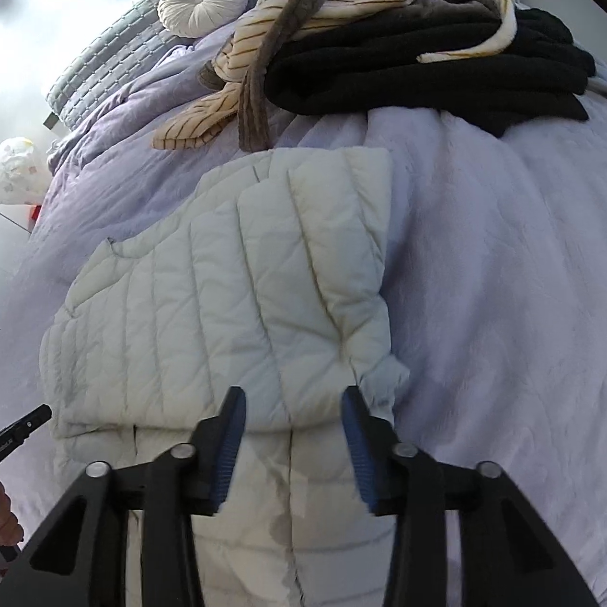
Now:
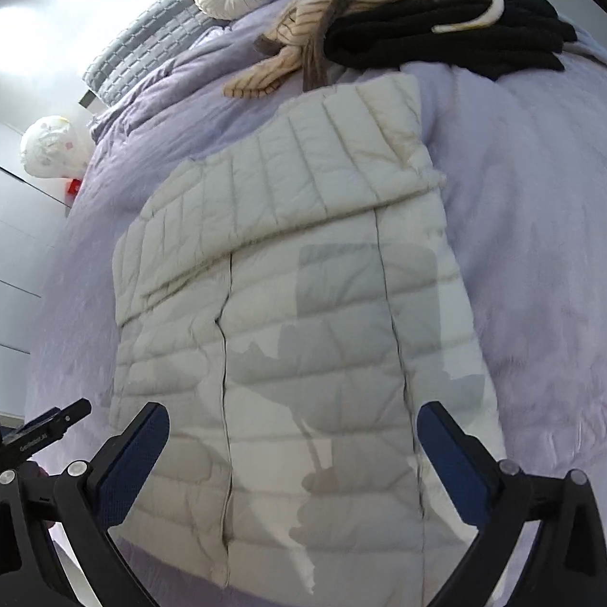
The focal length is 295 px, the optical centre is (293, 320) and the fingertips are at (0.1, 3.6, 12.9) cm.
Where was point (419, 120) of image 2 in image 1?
[382, 245]
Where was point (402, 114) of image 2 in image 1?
[351, 248]
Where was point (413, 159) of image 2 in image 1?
[358, 339]
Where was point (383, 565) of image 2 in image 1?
out of view
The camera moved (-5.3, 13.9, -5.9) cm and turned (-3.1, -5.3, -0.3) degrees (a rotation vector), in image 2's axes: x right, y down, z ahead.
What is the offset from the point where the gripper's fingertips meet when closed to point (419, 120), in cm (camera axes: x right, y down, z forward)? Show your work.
Same point in image 1: (382, 245)
Lens distortion: too large to triangulate
Depth by eye ≈ 20.5 cm
Right of the camera ≈ 11.6 cm
Down from the camera ≈ -18.4 cm
Offset = (right, down, depth) - fingertips = (11.6, -18.4, 20.5) - (0.1, 3.6, 12.9) = (11.5, -22.0, 7.6) cm
Between the fingers? no
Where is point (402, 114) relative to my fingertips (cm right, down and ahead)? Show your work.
Same point in image 1: (351, 248)
Lens distortion: too large to triangulate
Depth by eye ≈ 21.0 cm
Right of the camera ≈ 10.1 cm
Down from the camera ≈ -19.2 cm
Offset = (right, down, depth) - fingertips = (10.1, -19.2, 21.0) - (0.1, 3.6, 12.9) = (10.0, -22.8, 8.1) cm
Between the fingers? no
